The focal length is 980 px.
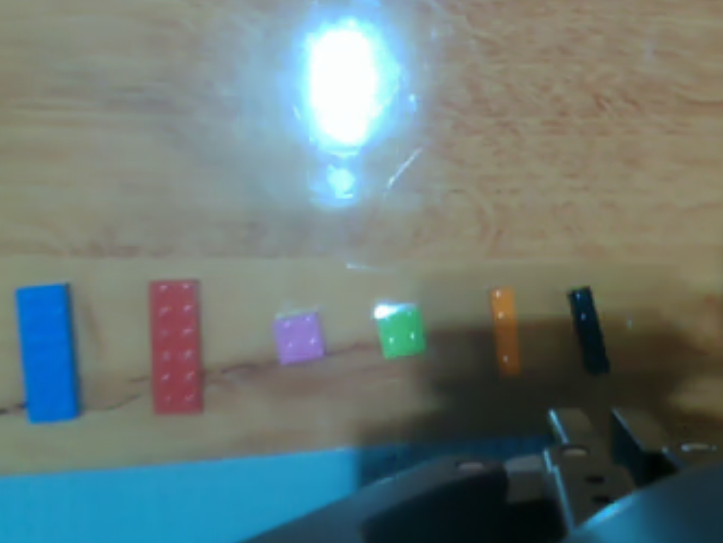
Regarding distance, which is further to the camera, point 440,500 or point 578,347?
point 578,347

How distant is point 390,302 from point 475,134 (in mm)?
71

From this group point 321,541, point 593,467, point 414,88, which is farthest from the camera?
point 414,88

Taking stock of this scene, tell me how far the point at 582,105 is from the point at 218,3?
14.0 cm

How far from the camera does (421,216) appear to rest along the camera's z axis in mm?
367

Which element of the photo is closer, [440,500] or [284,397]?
[440,500]

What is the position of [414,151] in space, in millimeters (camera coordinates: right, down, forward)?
(20, -45, 366)

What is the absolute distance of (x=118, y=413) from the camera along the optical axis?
374 millimetres

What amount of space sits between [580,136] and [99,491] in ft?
0.722

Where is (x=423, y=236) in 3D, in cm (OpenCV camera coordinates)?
(2.3, -1.3, 36.8)

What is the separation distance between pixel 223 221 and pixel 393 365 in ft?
0.271

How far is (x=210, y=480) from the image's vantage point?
14.64 inches

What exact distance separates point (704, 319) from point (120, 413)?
0.726 ft

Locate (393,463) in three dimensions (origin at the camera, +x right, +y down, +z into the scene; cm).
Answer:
(1.2, 7.2, 37.3)

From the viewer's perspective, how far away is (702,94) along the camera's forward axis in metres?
0.363

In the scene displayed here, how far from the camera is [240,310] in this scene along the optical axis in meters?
0.371

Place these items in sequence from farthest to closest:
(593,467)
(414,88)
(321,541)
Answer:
(414,88) → (593,467) → (321,541)

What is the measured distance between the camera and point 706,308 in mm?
368

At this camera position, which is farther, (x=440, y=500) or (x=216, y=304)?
(x=216, y=304)

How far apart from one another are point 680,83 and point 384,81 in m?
0.112

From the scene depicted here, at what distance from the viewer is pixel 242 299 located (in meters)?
0.370

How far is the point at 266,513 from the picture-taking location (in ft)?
1.220

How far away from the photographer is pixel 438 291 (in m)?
0.369
